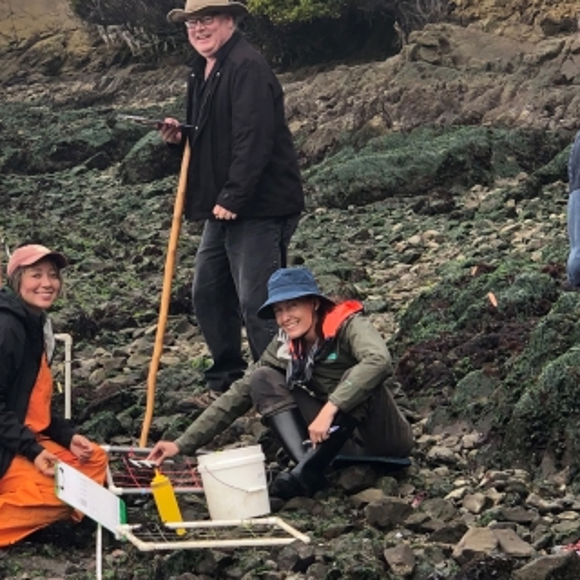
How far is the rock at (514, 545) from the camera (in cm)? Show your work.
Edges: (494, 528), (529, 558)
Physical size ~ 17.8 cm
Size in pixels = sqrt((529 - 494)**2 + (558 - 528)**2) = 46 px
Focal length ~ 1420 px
Distance = focal length * physical size / size in pixels = 1420 * 17.8 / 46 = 549.5 cm
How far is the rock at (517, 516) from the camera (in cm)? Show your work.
Edges: (497, 512), (539, 518)
Physical size ~ 17.6 cm
Size in pixels = sqrt((539 - 497)**2 + (518 - 512)**2) = 42 px
Distance = focal length * physical size / size in pixels = 1420 * 17.6 / 42 = 595.0 cm
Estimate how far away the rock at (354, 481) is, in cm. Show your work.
Edges: (337, 485), (374, 471)
Physical size ~ 18.6 cm
Size in pixels = sqrt((374 - 337)**2 + (485 - 471)**2) = 40 px
Distance = focal length * physical size / size in pixels = 1420 * 18.6 / 40 = 660.3 cm
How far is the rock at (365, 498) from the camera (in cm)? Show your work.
Edges: (351, 502), (382, 490)
Physical size ~ 15.1 cm
Size in pixels = sqrt((382 - 351)**2 + (502 - 490)**2) = 33 px
Distance = focal length * physical size / size in pixels = 1420 * 15.1 / 33 = 649.8 cm
